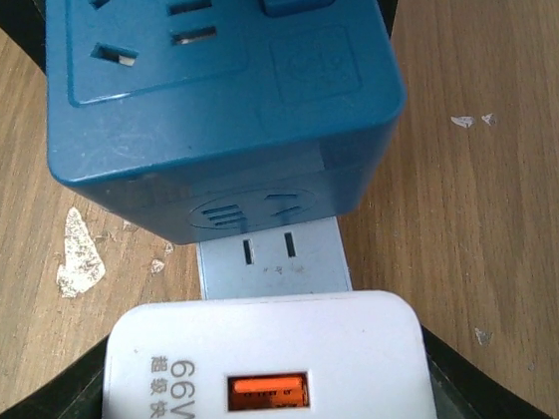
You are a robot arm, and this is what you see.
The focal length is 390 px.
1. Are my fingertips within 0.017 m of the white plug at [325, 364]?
no
